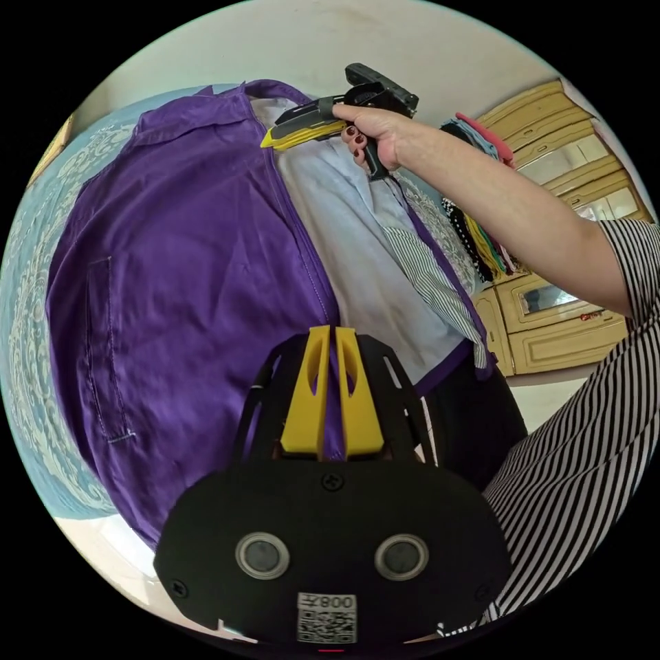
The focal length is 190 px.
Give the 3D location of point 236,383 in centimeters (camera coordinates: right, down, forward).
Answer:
(-10.1, 5.0, 18.7)

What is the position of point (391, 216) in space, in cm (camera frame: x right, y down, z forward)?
(14.0, -27.9, 38.8)

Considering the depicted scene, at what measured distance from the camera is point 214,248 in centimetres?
20.6

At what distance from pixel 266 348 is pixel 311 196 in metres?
0.300

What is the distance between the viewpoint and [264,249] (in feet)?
0.774

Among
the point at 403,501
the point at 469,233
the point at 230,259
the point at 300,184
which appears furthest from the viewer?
the point at 469,233

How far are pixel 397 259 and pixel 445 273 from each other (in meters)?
0.116

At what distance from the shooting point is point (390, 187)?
0.423 metres

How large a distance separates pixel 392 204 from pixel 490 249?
1.749ft

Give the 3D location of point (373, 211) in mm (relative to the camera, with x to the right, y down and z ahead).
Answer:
(93, -274, 369)

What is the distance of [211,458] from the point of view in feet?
0.516

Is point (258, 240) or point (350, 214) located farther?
point (350, 214)

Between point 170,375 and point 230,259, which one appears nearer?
point 170,375

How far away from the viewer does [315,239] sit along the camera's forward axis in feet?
0.958

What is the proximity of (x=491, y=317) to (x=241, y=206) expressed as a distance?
218.4 cm

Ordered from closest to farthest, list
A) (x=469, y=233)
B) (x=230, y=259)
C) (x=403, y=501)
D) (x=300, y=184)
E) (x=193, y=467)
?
(x=403, y=501), (x=193, y=467), (x=230, y=259), (x=300, y=184), (x=469, y=233)

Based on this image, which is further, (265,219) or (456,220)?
(456,220)

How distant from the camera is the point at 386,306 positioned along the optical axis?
34.2cm

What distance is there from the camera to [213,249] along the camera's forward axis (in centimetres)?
20.5

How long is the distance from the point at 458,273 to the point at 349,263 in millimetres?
464

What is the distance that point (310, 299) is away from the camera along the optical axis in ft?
0.816

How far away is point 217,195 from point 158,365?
252 mm

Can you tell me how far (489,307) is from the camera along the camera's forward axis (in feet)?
5.039
